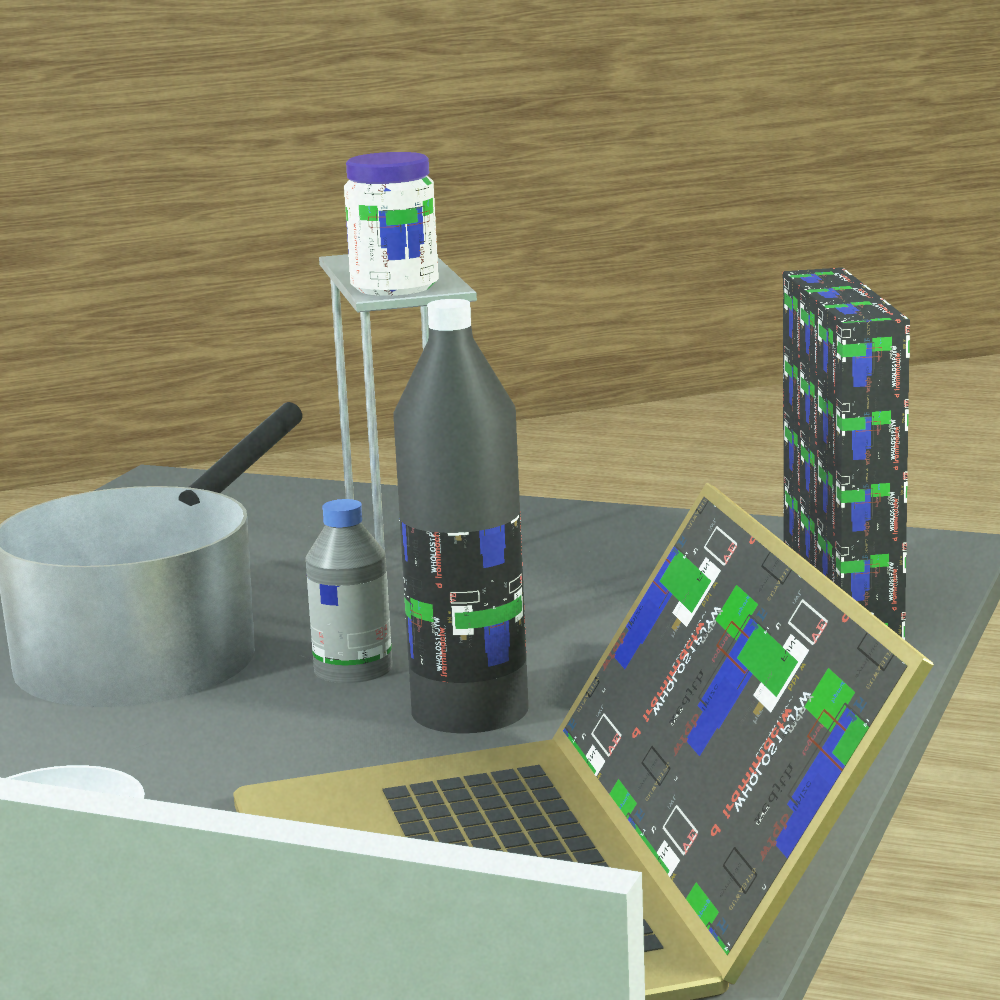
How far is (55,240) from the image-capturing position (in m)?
4.671

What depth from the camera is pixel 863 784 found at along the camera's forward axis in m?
1.457

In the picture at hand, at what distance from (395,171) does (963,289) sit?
4049 mm

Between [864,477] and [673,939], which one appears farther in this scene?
[864,477]

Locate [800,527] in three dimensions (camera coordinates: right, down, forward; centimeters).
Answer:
(25.0, 2.3, 177.9)

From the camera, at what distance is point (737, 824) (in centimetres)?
126.2

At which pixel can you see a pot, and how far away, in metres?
[136, 605], 1.618 metres

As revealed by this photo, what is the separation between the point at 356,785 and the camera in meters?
1.463

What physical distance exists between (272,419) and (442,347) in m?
0.414

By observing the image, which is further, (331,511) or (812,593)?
(331,511)

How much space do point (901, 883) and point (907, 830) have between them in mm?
158

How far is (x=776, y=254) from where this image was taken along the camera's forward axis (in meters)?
5.260

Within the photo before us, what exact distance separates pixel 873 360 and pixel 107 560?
0.660 meters

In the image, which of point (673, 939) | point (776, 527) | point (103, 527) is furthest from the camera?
point (776, 527)

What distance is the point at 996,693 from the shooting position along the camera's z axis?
348.1cm

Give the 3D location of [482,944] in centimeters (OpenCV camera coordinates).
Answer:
(-0.8, 19.1, 92.1)

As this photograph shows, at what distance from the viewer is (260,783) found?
1473mm

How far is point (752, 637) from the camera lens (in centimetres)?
134.5

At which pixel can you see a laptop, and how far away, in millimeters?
[673,750], 1366 millimeters
